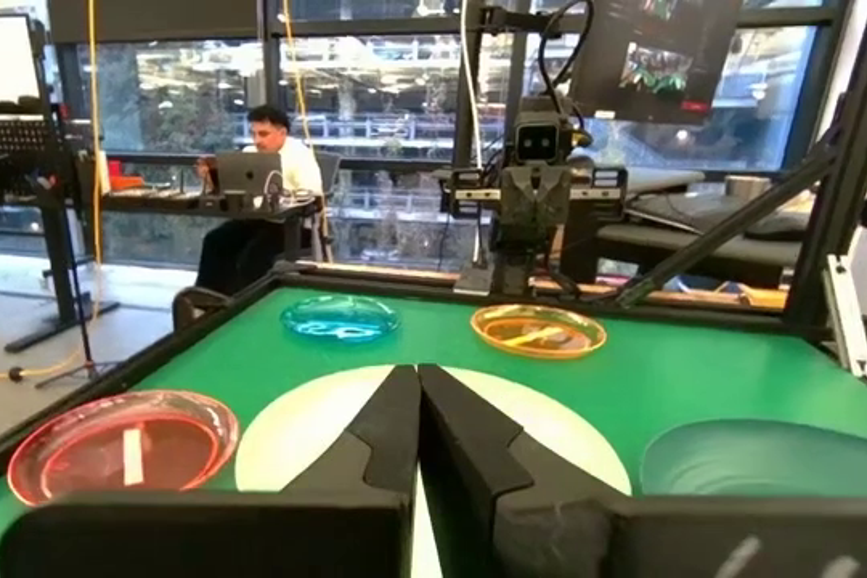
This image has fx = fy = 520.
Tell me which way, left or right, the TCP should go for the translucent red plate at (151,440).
left
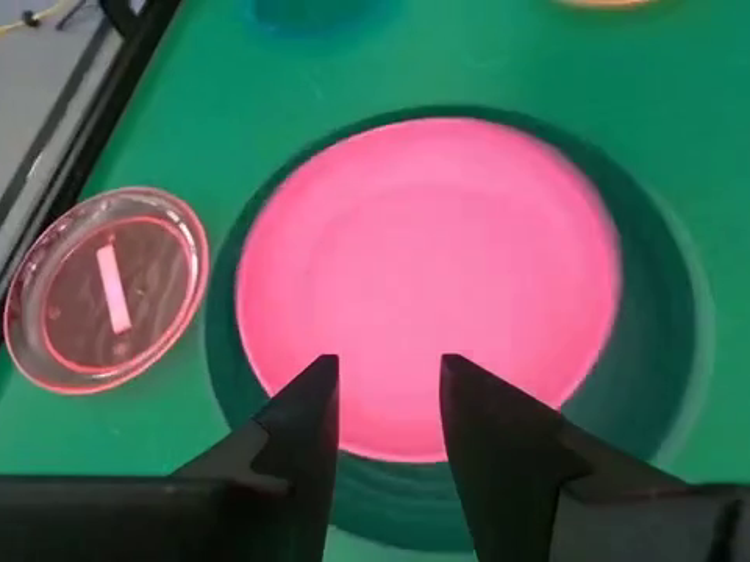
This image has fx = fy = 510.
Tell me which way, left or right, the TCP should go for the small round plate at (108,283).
left
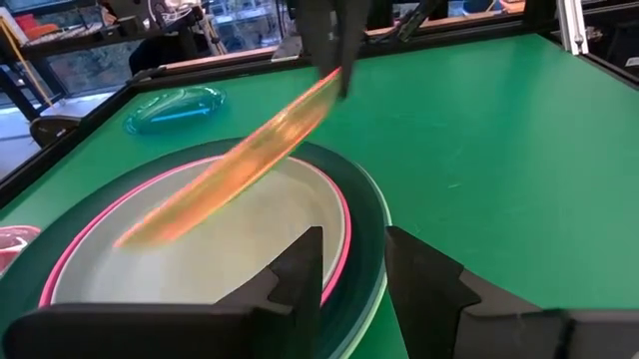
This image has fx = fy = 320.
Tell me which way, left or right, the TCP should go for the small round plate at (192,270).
left
